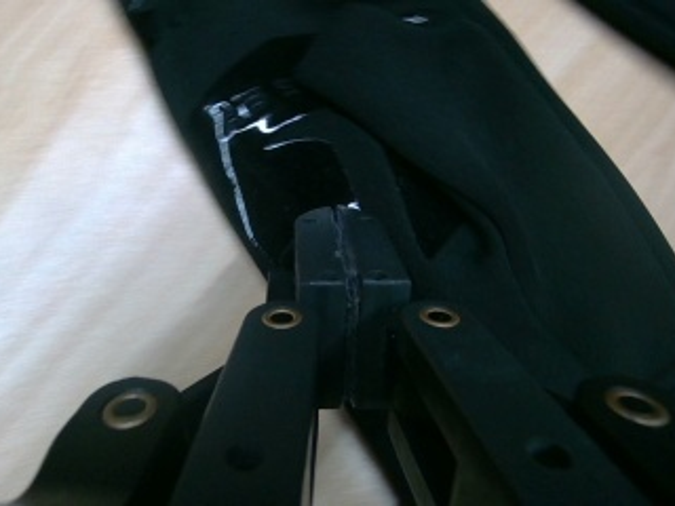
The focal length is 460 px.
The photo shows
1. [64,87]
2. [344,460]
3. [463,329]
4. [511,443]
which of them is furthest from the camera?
[64,87]

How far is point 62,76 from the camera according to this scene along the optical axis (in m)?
0.120

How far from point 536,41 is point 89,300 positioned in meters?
0.162

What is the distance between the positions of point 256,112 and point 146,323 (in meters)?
0.067

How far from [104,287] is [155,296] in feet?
0.040

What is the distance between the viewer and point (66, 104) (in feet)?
0.387

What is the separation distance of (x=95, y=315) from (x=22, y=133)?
53 mm

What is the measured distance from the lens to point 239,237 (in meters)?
0.110

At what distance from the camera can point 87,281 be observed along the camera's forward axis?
0.352 ft

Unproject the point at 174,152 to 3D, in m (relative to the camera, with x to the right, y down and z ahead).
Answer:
(-0.041, -0.025, 0.111)

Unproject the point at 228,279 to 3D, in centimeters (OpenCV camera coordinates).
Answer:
(-2.5, 0.6, 10.5)

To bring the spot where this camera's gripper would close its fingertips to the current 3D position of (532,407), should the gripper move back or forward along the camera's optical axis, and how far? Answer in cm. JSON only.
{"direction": "back", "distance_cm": 5.4}

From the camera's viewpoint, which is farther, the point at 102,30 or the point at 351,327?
the point at 102,30

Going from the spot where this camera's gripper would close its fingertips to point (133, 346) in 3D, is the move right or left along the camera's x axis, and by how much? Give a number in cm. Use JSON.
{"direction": "left", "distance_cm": 5.0}

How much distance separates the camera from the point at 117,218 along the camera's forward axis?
11.3cm

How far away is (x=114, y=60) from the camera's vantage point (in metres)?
0.125

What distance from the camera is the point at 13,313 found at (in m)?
0.103

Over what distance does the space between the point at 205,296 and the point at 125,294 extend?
0.019 meters

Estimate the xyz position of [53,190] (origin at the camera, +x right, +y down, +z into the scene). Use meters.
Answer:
(-0.073, -0.016, 0.111)

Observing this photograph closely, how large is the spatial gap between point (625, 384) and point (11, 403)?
0.119 meters

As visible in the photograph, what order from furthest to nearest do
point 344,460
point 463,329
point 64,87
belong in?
point 64,87 → point 344,460 → point 463,329

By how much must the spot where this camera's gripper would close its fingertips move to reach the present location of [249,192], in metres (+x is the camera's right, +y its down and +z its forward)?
(-0.024, -0.018, 0.007)

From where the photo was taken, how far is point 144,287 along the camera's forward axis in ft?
0.363

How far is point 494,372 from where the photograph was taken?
0.211 ft

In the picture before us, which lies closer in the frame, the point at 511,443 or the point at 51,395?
the point at 511,443

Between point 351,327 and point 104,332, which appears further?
point 104,332

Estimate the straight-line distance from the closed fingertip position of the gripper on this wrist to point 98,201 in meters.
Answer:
0.065
